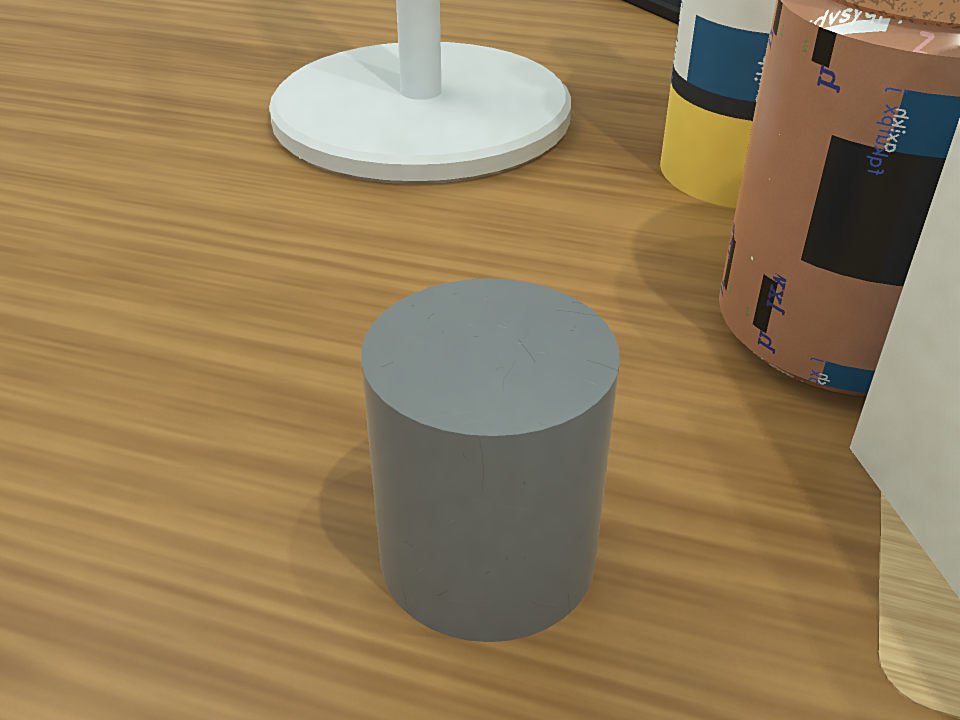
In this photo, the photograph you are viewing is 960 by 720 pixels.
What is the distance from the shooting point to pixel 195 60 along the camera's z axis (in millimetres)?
542

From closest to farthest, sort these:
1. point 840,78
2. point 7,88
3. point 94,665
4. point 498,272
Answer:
point 94,665
point 840,78
point 498,272
point 7,88

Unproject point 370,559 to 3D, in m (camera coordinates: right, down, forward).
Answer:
(-0.029, 0.053, 0.252)

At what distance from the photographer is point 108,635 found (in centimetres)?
23.3

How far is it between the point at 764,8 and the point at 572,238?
112 mm

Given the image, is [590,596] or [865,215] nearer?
[590,596]

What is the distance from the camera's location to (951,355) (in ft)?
0.767

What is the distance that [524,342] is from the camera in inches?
8.44

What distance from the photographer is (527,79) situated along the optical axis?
1.587 ft

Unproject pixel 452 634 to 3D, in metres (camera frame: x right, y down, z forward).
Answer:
(-0.007, 0.068, 0.232)

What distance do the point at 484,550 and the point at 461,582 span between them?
0.013 m

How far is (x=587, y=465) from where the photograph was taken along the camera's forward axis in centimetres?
20.8

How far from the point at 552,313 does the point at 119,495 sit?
0.456 feet

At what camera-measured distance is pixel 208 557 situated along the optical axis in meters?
0.252

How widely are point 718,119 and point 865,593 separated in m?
0.215

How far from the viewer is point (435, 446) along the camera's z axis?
7.66 inches

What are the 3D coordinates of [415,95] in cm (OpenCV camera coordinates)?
(-3.2, -13.0, 46.2)

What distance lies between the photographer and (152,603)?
9.47 inches

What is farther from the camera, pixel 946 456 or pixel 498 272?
pixel 498 272

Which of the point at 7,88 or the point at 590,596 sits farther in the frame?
the point at 7,88

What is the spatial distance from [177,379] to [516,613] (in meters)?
0.149

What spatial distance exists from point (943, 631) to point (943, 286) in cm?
8.6

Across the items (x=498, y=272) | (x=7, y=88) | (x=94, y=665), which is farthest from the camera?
(x=7, y=88)
